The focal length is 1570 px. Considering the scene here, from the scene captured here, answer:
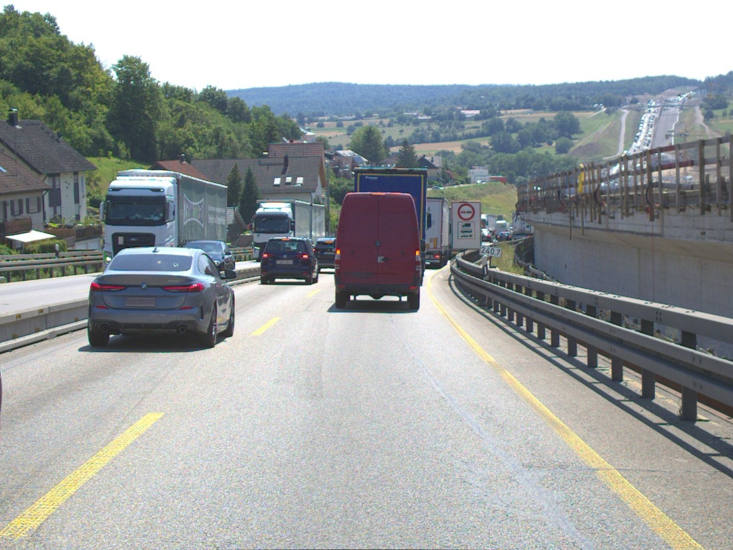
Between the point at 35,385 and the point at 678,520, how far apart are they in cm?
912

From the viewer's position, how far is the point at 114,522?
854 cm

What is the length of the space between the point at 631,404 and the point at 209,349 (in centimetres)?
810

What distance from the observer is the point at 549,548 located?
8048 mm

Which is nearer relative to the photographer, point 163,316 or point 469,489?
point 469,489

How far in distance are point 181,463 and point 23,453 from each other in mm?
1297

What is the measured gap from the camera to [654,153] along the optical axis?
43.1 m

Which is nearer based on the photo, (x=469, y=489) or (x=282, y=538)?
(x=282, y=538)

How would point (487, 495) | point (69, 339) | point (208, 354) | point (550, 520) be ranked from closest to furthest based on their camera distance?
point (550, 520) → point (487, 495) → point (208, 354) → point (69, 339)

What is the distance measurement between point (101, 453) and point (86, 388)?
4865 millimetres

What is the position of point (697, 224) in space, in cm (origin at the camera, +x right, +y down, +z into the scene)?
(814, -124, 3877)

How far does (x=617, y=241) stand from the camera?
60.1 meters

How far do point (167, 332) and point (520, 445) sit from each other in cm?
1013

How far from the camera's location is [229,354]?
21412 millimetres

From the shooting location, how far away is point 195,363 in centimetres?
1949

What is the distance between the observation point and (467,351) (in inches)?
899

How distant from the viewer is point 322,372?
1851 centimetres

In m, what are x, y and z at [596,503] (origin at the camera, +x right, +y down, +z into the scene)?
(1.38, 1.36, 9.44)

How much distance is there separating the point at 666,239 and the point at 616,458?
109 ft

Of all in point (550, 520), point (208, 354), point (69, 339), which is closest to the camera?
point (550, 520)

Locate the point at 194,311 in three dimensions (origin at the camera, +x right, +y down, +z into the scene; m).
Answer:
(-2.32, 0.50, 21.19)

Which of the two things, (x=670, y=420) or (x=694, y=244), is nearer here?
(x=670, y=420)

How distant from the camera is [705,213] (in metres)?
37.7
